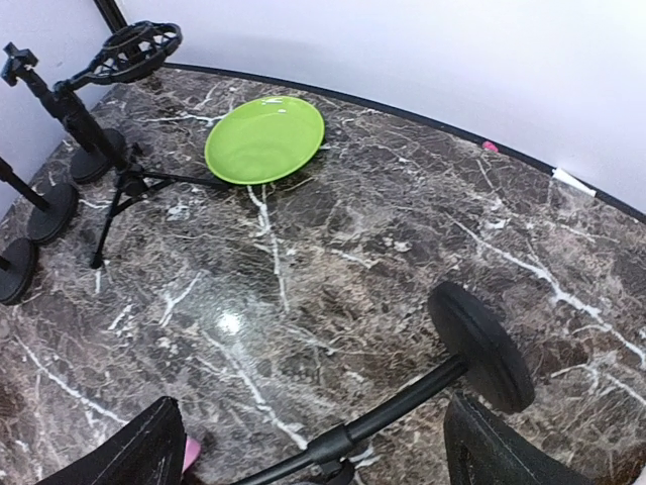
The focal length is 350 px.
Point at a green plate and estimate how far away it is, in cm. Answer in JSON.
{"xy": [270, 135], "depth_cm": 42.0}
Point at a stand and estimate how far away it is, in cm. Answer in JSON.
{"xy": [18, 260], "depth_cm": 39.0}
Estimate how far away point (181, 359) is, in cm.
30.9
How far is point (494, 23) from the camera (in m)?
0.270
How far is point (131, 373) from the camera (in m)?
0.308
